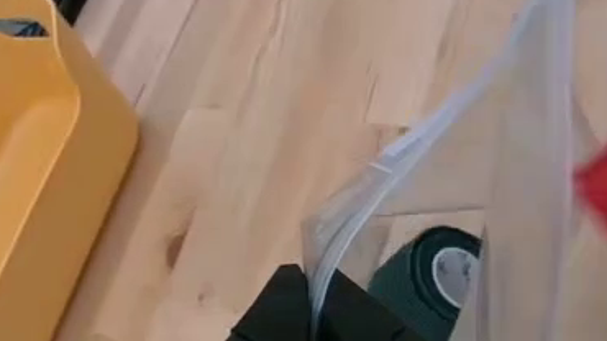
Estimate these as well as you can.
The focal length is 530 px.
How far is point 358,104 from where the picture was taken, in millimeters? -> Approximately 361 mm.
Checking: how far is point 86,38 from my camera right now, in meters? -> About 0.503 m from the camera.
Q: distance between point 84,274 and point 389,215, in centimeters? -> approx 22.3 cm
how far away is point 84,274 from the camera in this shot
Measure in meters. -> Roughly 0.371 m.
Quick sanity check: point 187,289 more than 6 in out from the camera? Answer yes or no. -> Yes.
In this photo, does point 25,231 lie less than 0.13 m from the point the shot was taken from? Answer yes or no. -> No.
